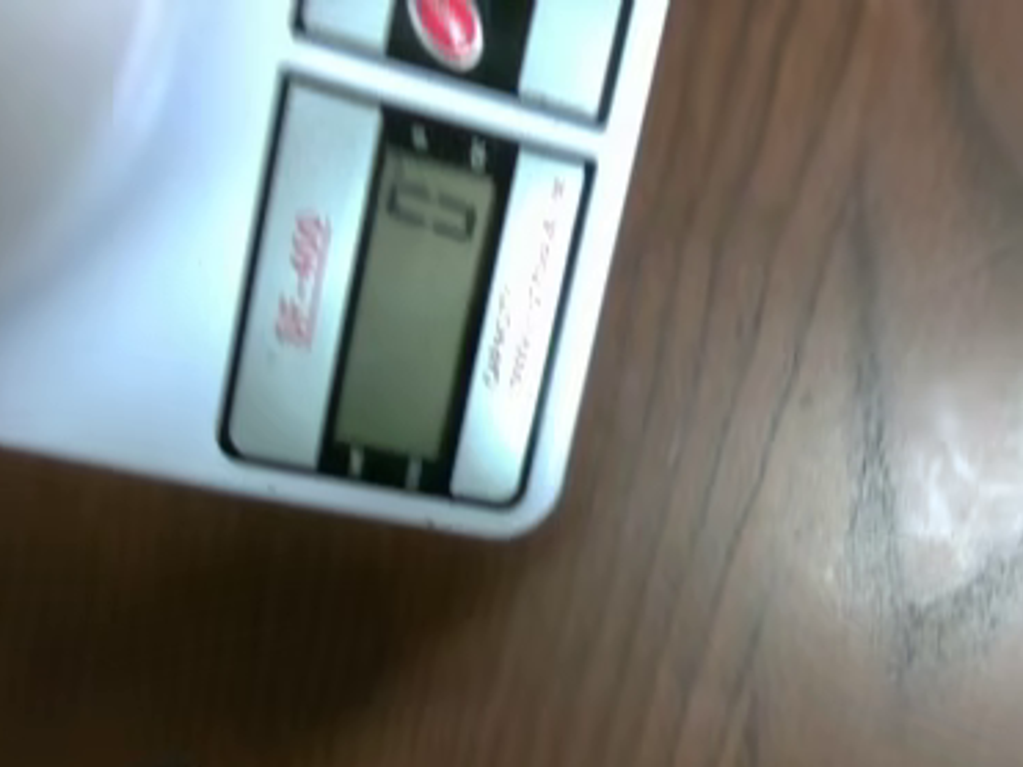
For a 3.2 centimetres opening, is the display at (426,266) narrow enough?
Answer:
Yes
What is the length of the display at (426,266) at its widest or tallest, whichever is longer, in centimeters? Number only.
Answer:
5.3
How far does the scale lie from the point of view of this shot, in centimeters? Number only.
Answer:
15.2
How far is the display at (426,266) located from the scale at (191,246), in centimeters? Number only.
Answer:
3.9
